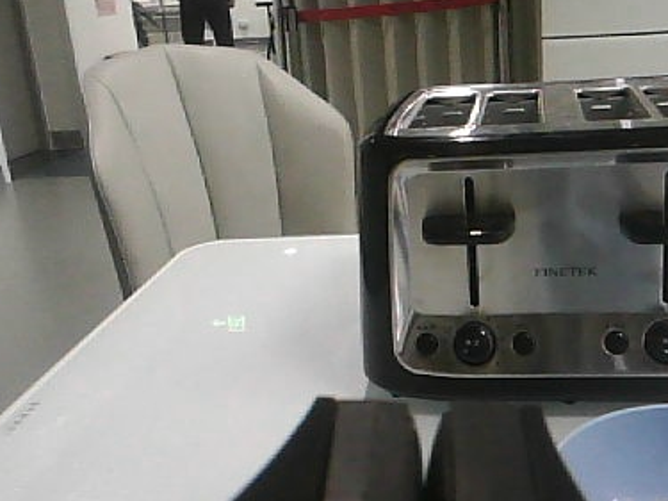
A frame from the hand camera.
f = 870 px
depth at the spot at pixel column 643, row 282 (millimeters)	503
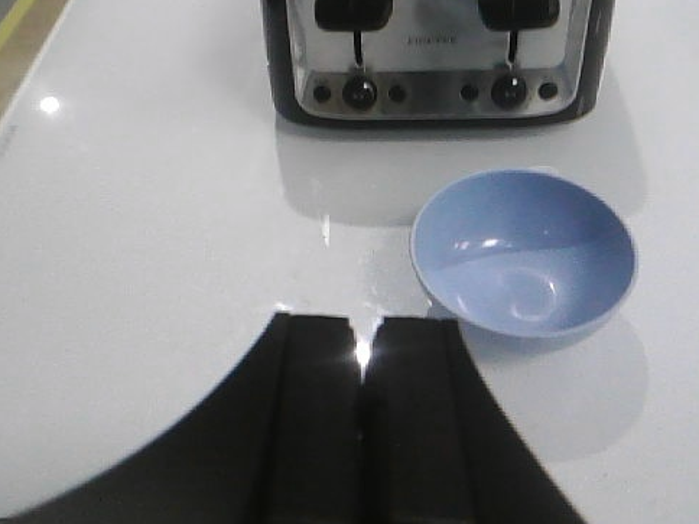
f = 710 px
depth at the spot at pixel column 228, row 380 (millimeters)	94
